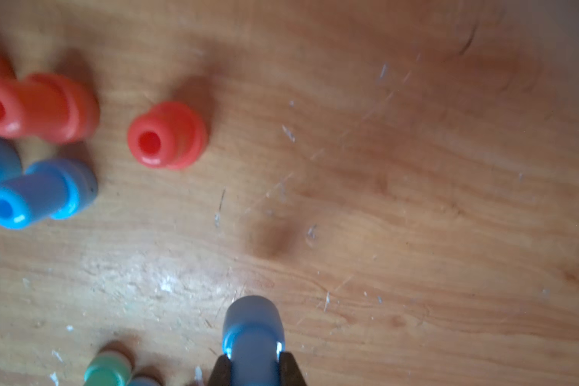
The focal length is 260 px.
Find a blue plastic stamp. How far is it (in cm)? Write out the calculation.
Pixel: (252, 326)
Edge pixels: (228, 356), (277, 359)
Size in the image = √((277 - 228)² + (359 - 356)²) = 49 px
Real size ≈ 1.8 cm
Distance = focal length · real size / size in the image = 260 · 1.8 / 49 = 9.6 cm
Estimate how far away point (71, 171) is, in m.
0.118
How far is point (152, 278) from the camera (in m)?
0.150
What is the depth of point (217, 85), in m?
0.115
